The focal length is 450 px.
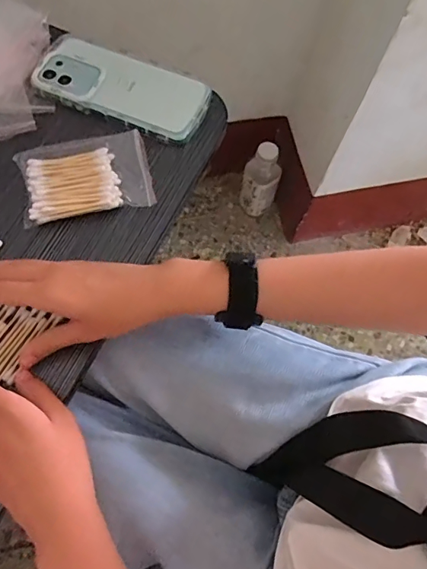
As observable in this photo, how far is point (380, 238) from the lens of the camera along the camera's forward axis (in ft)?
3.222

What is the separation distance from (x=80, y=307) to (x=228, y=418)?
16.9 centimetres

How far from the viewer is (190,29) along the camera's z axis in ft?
2.267

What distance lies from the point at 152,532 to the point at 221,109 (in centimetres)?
39.3

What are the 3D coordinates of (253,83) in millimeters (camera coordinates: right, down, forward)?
(63, -323, 751)

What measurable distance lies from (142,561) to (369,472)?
186 millimetres

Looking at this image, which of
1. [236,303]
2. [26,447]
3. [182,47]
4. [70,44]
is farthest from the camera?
[182,47]

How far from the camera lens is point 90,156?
40.7cm

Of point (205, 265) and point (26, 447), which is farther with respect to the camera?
point (205, 265)

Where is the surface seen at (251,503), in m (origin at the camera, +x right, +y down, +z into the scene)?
(0.034, 0.197, 0.394)

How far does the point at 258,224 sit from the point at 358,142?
1.041 ft

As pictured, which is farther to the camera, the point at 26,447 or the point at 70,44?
the point at 70,44

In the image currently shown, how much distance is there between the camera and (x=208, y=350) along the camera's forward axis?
1.296 feet

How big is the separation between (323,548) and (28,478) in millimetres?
212

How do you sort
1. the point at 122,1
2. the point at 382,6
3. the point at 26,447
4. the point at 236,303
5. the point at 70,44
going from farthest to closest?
the point at 122,1, the point at 382,6, the point at 70,44, the point at 236,303, the point at 26,447

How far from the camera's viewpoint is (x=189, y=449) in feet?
1.349

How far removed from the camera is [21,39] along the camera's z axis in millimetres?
465

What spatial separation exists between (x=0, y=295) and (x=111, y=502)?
7.29 inches

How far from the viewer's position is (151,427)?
0.415m

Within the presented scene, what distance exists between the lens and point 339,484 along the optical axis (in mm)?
326

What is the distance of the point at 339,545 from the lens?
12.36 inches

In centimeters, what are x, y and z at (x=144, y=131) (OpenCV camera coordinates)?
(-6.6, -14.3, 43.3)
